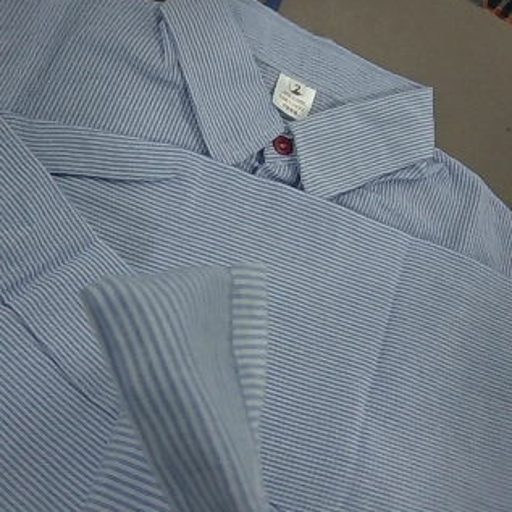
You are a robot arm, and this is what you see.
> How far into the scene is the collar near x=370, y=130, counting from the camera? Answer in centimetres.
46.9
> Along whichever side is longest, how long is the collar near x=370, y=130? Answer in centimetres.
15.9
